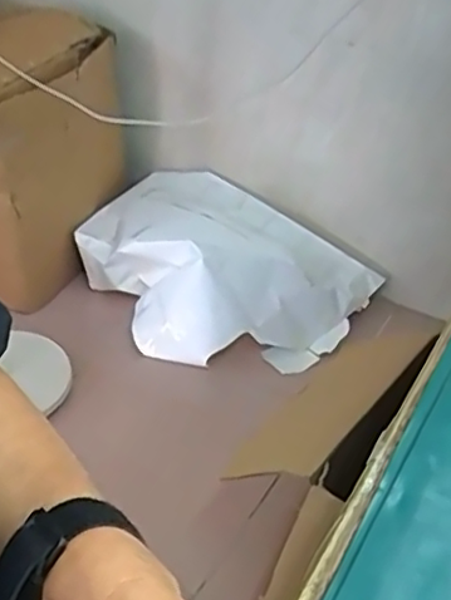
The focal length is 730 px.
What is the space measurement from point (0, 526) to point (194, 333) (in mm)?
1247

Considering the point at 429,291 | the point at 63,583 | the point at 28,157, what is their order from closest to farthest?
the point at 63,583 → the point at 28,157 → the point at 429,291

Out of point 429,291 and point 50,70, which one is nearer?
point 50,70

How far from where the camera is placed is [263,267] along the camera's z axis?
62.79 inches

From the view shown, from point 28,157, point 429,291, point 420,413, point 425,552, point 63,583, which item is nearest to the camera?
point 63,583

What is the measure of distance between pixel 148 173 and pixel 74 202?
29.9 centimetres

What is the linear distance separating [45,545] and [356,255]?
5.001 feet

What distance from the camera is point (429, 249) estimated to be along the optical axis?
1.702 m

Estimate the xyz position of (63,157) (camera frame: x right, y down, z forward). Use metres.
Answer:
(-0.345, -0.301, 1.564)

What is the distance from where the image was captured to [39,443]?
356mm

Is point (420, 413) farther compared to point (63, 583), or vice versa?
point (420, 413)

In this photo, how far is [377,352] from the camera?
4.586ft

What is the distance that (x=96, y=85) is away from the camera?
1.689 metres

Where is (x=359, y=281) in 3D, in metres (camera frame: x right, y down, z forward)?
(0.303, -0.039, 1.680)

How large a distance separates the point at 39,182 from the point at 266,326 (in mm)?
588

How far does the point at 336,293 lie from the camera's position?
5.428 feet

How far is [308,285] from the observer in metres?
1.633

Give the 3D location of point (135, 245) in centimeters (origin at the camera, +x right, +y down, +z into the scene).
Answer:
(-19.7, -11.7, 158.8)

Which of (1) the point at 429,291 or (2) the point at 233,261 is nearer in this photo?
(2) the point at 233,261

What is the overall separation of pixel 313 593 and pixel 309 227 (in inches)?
59.23

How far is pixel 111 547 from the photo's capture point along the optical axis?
11.60 inches

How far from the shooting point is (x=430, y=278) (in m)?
1.741

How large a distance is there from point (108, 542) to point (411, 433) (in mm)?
213
